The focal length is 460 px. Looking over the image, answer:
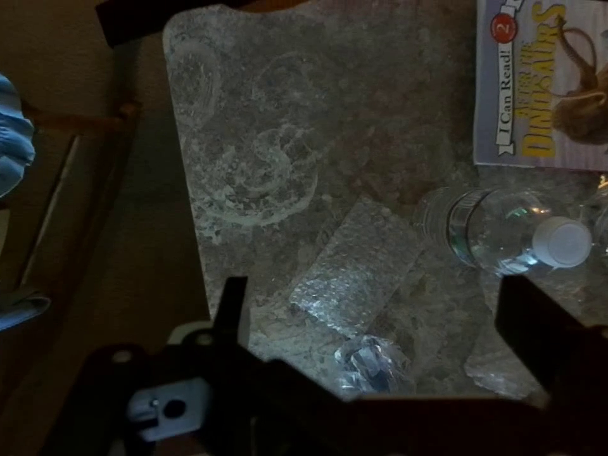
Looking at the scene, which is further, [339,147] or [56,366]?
[56,366]

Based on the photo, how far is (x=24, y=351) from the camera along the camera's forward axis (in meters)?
1.009

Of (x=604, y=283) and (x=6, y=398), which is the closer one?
(x=604, y=283)

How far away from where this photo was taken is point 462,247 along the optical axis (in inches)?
13.16

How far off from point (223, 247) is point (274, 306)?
77 millimetres

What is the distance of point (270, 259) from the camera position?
0.452 meters

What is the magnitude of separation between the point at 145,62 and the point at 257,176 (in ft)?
2.187

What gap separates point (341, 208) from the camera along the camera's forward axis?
1.485ft

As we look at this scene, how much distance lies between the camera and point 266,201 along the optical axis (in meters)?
0.447

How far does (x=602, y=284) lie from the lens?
0.474 metres

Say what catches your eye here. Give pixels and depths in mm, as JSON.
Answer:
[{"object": "book", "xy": [584, 88], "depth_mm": 433}]

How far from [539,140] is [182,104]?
33.0 cm

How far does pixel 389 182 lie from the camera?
452 mm

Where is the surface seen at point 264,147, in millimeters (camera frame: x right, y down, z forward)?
(-38, -77, 443)

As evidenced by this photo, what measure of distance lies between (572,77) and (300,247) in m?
0.293

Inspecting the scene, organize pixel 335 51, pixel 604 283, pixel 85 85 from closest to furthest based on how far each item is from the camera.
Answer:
pixel 335 51 → pixel 604 283 → pixel 85 85

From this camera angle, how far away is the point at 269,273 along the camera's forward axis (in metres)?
0.453

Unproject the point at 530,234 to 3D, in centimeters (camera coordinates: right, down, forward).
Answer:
(13.5, 0.4, 28.2)
